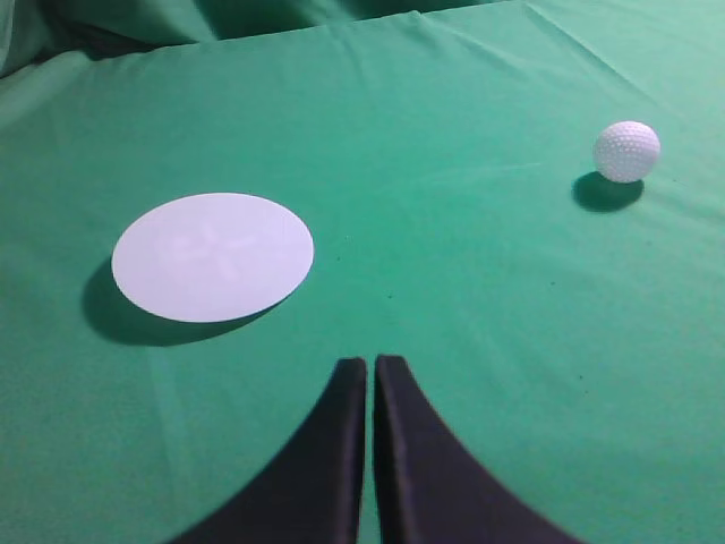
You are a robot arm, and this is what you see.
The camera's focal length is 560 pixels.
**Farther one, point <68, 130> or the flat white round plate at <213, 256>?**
point <68, 130>

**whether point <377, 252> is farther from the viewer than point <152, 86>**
no

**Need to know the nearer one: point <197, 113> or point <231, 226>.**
point <231, 226>

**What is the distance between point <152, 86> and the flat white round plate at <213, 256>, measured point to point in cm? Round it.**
31 centimeters

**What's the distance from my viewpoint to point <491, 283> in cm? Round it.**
31 centimeters

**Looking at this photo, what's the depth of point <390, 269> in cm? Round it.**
33 centimeters

